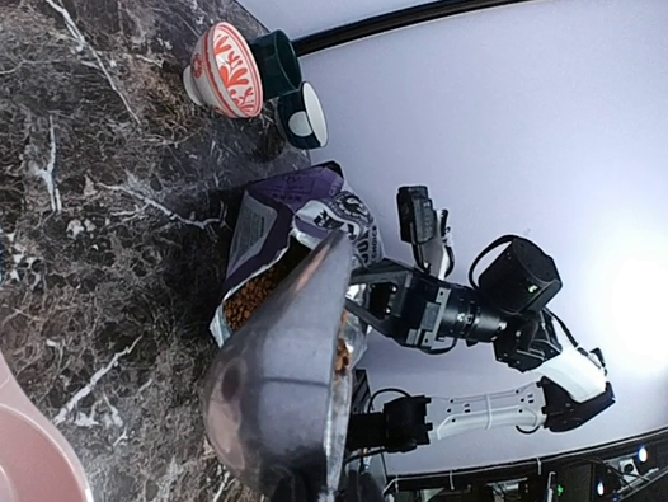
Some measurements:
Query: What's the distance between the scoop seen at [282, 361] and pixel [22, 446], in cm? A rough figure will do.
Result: 17 centimetres
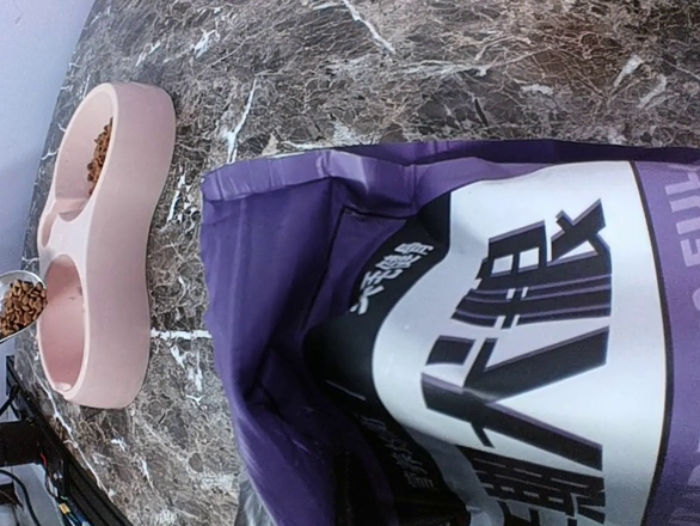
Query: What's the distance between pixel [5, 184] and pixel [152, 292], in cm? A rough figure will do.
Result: 45 centimetres
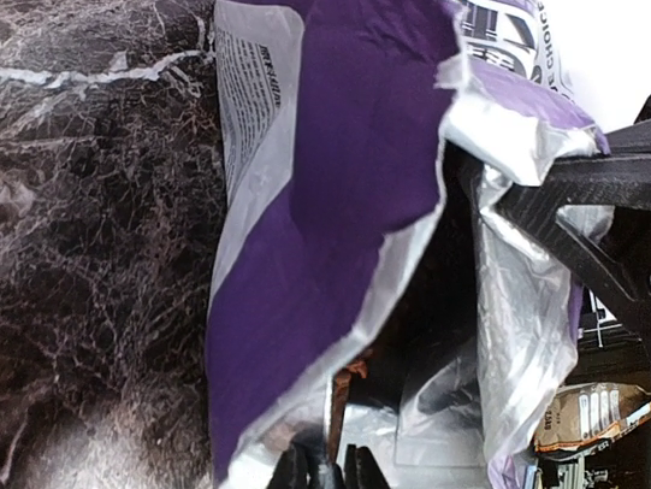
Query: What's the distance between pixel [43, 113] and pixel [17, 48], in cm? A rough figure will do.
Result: 3 centimetres
